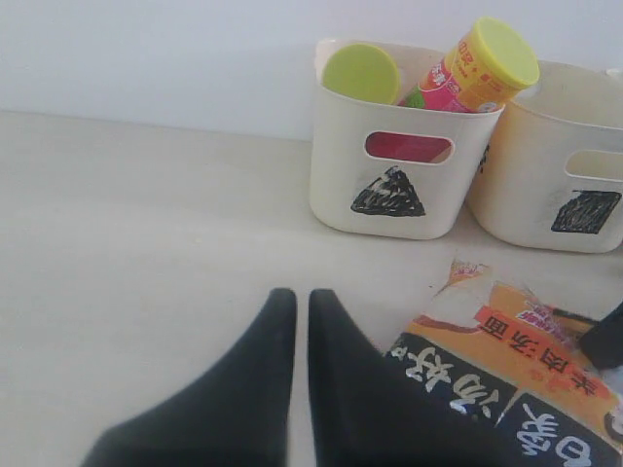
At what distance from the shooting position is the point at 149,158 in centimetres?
58.7

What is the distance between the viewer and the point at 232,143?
64.8cm

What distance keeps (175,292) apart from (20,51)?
0.431 metres

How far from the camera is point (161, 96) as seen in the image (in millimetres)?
647

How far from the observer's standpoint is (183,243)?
0.450 m

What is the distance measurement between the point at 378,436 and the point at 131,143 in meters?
0.617

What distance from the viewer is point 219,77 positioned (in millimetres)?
632

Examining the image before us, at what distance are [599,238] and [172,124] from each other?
1.760ft

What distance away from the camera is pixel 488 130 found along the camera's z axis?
0.425 meters

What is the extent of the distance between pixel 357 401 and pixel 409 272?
1.293ft

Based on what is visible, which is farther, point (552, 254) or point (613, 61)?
point (613, 61)

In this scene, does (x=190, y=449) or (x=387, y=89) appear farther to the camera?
(x=387, y=89)

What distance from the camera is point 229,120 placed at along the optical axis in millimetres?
666

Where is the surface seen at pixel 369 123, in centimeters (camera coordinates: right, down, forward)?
(5.1, -7.6, 41.2)

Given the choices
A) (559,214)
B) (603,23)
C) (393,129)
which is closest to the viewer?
(393,129)

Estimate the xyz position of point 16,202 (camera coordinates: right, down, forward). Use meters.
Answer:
(-0.289, -0.009, 0.477)

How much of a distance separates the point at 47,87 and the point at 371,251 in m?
0.486

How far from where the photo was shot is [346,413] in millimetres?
63

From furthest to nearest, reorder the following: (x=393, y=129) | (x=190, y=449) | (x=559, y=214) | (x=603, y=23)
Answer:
(x=603, y=23) → (x=559, y=214) → (x=393, y=129) → (x=190, y=449)

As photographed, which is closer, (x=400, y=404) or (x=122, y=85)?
(x=400, y=404)

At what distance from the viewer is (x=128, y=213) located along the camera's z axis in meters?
0.482

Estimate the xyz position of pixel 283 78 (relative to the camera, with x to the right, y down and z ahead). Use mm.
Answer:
(-34, -176, 633)

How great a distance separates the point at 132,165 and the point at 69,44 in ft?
0.617
